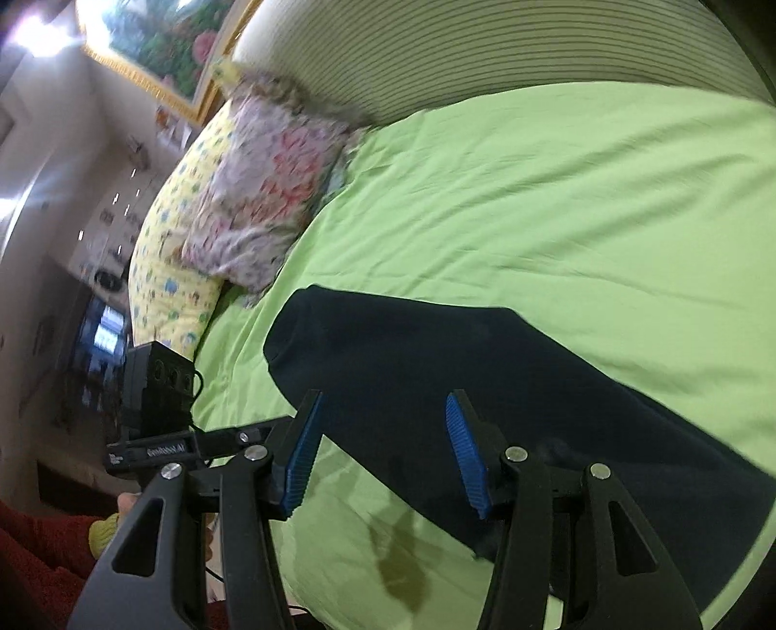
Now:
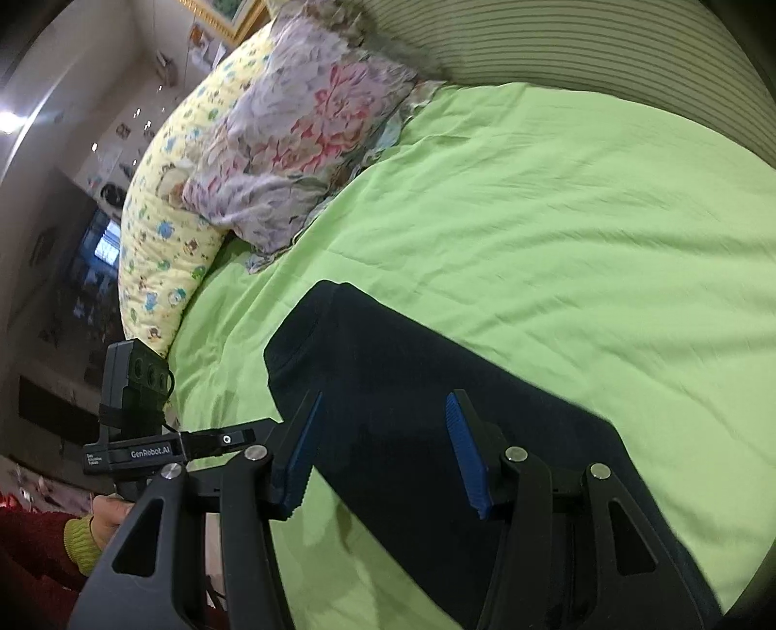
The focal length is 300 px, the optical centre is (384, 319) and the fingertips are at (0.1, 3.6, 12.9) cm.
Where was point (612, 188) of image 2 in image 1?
[490, 162]
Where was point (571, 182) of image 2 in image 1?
[461, 171]
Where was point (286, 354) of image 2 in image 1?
[278, 346]
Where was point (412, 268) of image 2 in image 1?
[362, 267]
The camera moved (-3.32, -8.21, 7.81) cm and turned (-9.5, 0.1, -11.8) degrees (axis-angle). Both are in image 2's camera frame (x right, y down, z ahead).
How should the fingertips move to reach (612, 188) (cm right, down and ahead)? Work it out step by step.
Match in image 1: (490, 162)
Lens distortion: too large to triangulate
Depth ≈ 17.4 cm
Right of the camera ≈ 18.7 cm
Down from the camera ≈ -10.7 cm
From the fingertips = (right, down, depth) − fingertips = (18.7, -10.7, 17.4) − (0.1, 3.6, 12.9) = (18.6, -14.3, 4.5) cm
Between the fingers? no
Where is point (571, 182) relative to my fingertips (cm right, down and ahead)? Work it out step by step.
Match in image 1: (461, 171)
Lens distortion: too large to triangulate
Depth ≈ 20.1 cm
Right of the camera ≈ 16.0 cm
Down from the camera ≈ -11.7 cm
From the fingertips = (right, down, depth) − fingertips = (16.0, -11.7, 20.1) − (0.1, 3.6, 12.9) = (15.9, -15.3, 7.2) cm
Between the fingers? no
